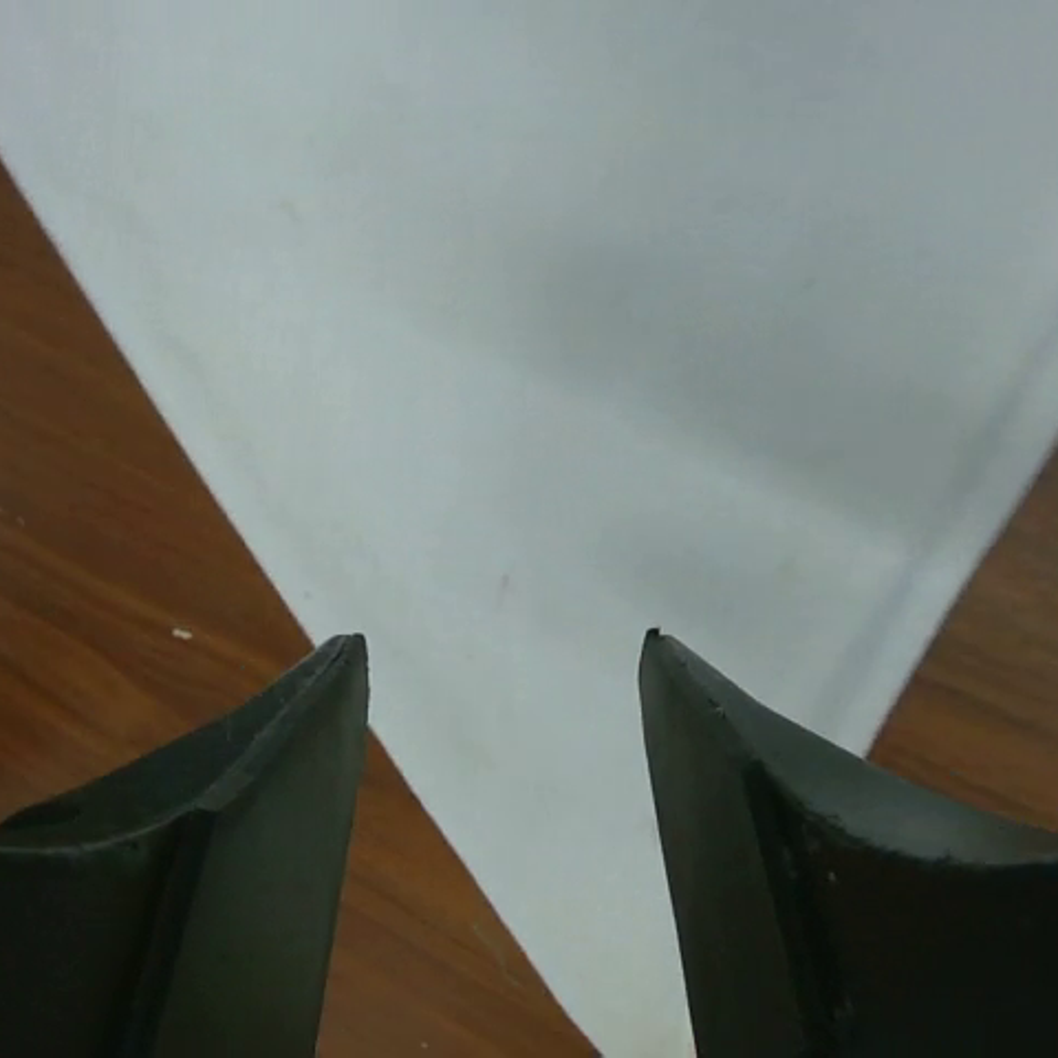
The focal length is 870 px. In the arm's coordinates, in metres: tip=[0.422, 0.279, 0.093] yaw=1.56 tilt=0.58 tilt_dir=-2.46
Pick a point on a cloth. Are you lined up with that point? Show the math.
Cloth: at (624, 289)
Spot straight below the gripper: (618, 498)
Offset right in the image ~ -0.001 m
Offset up in the image ~ 0.050 m
Image right, in the arm's axes = (cos(yaw), sin(yaw)) = (cos(1.56), sin(1.56)) = (0.011, 1.000)
Image up, in the arm's axes = (-sin(yaw), cos(yaw)) = (-1.000, 0.011)
Move = offset right * image right + offset up * image up = -0.001 * (0.011, 1.000) + 0.050 * (-1.000, 0.011) = (-0.050, 0.000) m
New position = tip + move = (0.422, 0.279) + (-0.050, 0.000) = (0.372, 0.279) m
Length of the move = sqrt((-0.050)**2 + 0.000**2) = 0.050 m
Lined up (within 0.02 m)? 0.050 >= 0.02, so no
